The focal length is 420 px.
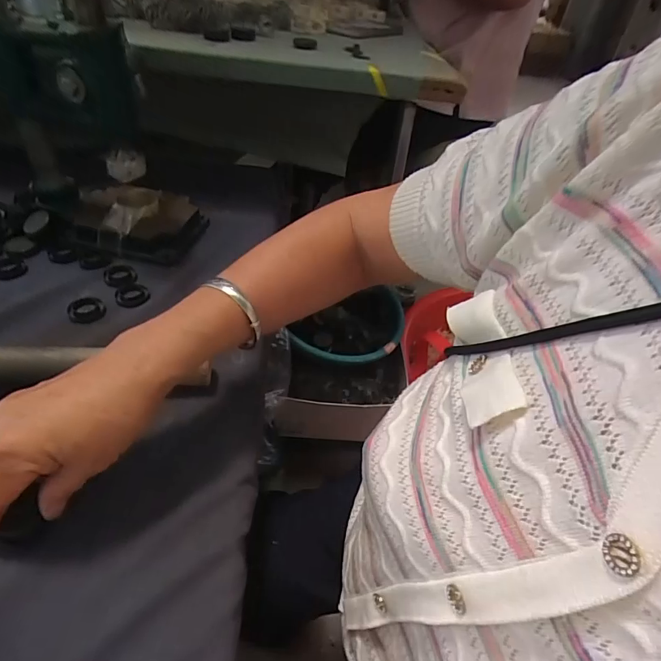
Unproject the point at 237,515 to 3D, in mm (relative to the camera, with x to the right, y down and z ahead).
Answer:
(-66, 131, 299)

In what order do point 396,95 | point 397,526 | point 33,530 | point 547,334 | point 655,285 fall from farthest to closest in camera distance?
point 396,95 > point 33,530 > point 397,526 > point 547,334 > point 655,285

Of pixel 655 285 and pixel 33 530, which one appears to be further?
pixel 33 530

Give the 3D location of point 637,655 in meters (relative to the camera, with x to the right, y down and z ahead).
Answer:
(0.096, 0.101, 0.132)

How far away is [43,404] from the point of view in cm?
23.6

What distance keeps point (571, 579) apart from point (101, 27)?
0.546m

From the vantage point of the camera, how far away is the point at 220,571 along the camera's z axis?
0.892 ft

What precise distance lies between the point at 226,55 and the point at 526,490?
1.905 feet

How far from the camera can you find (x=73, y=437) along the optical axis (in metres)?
0.236

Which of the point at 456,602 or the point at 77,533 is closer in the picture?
the point at 456,602

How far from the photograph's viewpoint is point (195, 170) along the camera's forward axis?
2.400 ft

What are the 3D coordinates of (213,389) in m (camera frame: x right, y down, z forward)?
(-0.103, 0.052, 0.372)

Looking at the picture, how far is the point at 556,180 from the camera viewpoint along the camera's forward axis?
0.197 m

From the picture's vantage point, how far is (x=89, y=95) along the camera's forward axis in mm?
424

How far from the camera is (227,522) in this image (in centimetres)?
29.3

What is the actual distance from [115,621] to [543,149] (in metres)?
0.346

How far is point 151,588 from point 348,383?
0.565 metres

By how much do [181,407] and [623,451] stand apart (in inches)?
12.23

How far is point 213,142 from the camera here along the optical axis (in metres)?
0.723

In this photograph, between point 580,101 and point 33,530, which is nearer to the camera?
point 580,101

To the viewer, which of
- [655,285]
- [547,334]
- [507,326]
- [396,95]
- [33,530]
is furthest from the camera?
[396,95]

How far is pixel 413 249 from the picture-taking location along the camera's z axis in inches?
11.48
